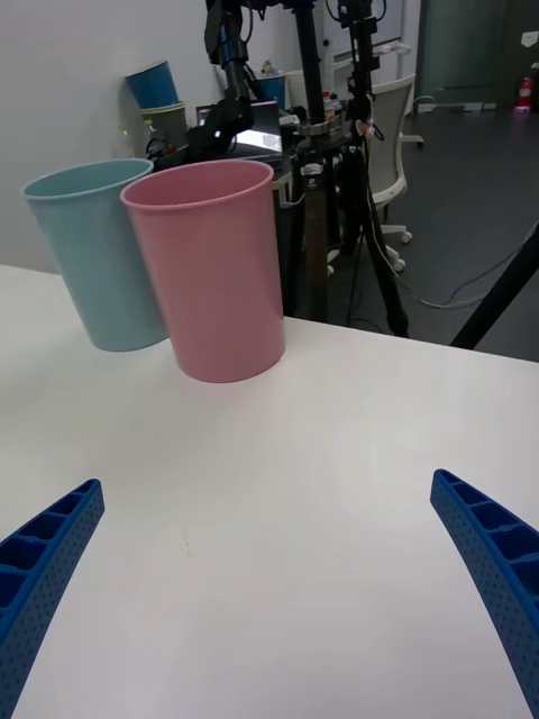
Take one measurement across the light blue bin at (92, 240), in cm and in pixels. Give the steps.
True size ≈ 25.8 cm
Edges: (86, 165), (102, 349)
Size in the image = sqrt((102 - 86)^2 + (349 - 165)^2) = 185 px
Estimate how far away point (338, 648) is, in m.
0.299
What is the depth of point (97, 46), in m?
1.737
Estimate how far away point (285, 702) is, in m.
0.278
